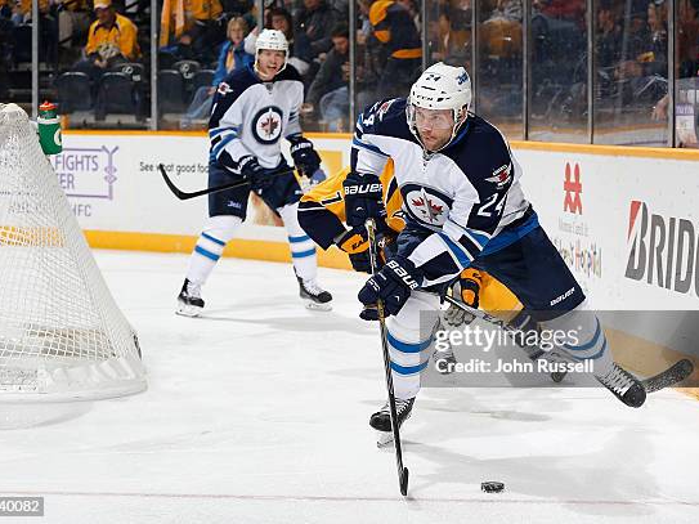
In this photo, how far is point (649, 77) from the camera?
35.3ft

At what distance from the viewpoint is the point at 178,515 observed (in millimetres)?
5922

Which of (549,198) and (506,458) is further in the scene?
(549,198)

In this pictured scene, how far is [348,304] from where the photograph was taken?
13.0m

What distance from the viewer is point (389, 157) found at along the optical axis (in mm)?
7742

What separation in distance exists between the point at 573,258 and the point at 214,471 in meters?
4.00

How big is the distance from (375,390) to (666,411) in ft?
3.65

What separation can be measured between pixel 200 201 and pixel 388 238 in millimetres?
9194

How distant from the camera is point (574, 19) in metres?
12.3

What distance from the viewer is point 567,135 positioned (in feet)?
39.3

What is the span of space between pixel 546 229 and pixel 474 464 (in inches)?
170

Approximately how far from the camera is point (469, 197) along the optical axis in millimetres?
6992

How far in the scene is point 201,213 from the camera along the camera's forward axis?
1708 cm

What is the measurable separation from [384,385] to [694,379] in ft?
3.63

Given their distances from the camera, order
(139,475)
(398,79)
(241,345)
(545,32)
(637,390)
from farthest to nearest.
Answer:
(398,79) > (545,32) > (241,345) > (637,390) > (139,475)

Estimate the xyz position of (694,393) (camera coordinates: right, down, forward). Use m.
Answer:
(1.06, 0.40, 8.60)

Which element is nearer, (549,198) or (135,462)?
(135,462)

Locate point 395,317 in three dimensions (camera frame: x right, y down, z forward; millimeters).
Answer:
(122, 145, 7355)

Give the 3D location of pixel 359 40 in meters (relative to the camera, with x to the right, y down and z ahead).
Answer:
(0.06, -1.31, 16.56)

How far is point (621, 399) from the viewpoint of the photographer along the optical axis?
798 centimetres

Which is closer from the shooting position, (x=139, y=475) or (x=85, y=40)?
(x=139, y=475)

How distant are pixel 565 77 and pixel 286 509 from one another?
22.1ft

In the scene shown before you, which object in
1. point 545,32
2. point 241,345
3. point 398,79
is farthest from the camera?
point 398,79
